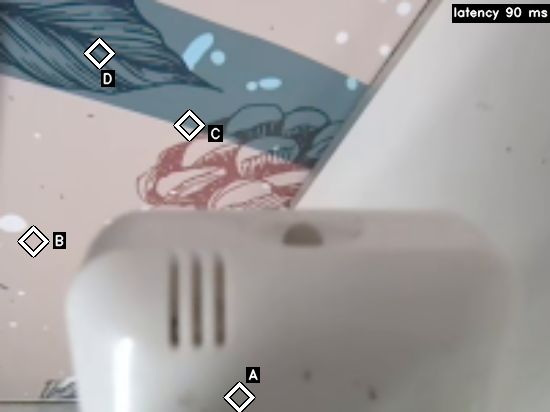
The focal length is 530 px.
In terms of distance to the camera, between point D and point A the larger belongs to point D.
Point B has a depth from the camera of 49 centimetres.
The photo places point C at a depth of 42 centimetres.
